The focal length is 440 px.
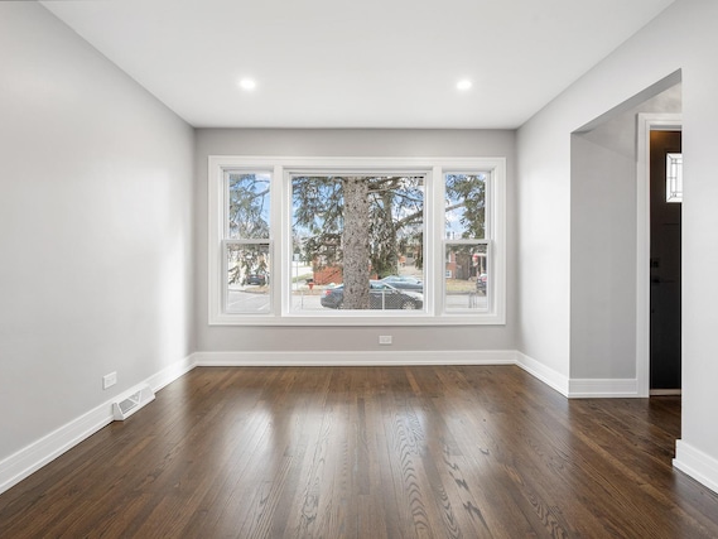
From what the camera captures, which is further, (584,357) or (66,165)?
(584,357)

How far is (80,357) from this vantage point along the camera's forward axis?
2.89m

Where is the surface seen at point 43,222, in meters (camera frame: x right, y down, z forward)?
(-1.82, -0.27, 2.54)

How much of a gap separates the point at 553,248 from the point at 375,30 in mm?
2483

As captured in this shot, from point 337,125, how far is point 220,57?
1742 millimetres

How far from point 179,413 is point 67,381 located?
85 centimetres

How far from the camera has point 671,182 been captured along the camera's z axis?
3.80 meters

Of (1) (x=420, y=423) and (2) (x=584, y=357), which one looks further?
(2) (x=584, y=357)

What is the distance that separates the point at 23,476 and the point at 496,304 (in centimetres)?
433

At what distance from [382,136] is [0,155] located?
11.4 feet

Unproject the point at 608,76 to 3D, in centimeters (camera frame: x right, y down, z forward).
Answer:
(182, -141, 314)

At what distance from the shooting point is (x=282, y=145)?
4882mm

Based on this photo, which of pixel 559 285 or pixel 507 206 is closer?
pixel 559 285

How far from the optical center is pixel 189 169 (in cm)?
474

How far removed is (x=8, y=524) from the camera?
1.95 metres

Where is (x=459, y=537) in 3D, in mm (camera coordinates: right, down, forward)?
(424, 1120, 1817)

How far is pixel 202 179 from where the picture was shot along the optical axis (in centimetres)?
490

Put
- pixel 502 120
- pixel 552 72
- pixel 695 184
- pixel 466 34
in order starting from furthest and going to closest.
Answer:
pixel 502 120 > pixel 552 72 > pixel 466 34 > pixel 695 184

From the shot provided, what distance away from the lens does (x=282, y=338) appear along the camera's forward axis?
4.91m

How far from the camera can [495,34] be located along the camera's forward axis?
2.86m

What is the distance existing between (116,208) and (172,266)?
1.09 meters

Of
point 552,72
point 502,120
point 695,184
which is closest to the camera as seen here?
point 695,184

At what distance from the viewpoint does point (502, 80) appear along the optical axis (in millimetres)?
3557
